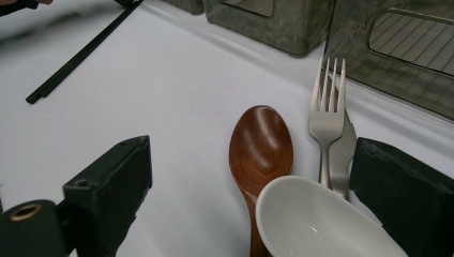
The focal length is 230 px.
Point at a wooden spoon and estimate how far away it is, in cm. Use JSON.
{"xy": [260, 152], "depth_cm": 14.6}
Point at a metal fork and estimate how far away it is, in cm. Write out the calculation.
Position in the image: (327, 115)
Edge pixels: (308, 121), (342, 125)
Size in the image = √((342 − 308)² + (125 − 121)²) = 34 px
True size ≈ 2.3 cm
Depth = focal length × true size ÷ size in the image = 230 × 2.3 ÷ 34 = 15.6 cm
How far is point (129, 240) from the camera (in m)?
0.135
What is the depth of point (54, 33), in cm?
34.4
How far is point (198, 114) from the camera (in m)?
0.194
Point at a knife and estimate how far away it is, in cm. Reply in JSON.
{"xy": [343, 147], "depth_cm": 15.1}
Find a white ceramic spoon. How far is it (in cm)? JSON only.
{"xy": [313, 226], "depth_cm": 11.0}
